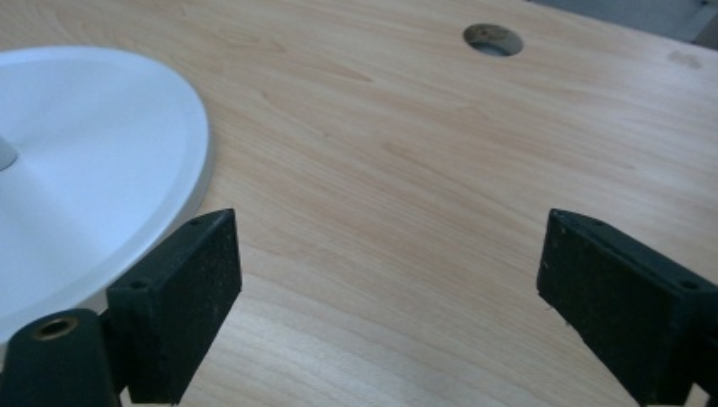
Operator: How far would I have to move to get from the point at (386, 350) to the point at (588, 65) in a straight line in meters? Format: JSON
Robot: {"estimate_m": 0.273}
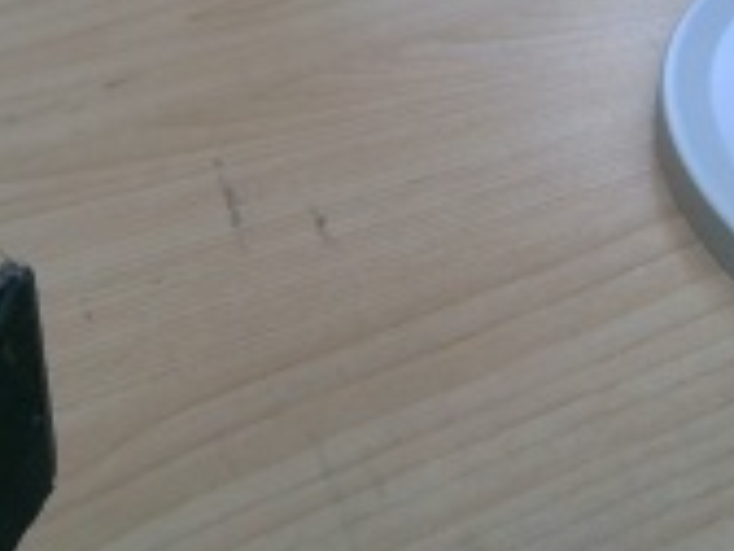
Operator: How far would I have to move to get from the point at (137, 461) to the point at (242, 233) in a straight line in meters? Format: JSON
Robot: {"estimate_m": 0.070}
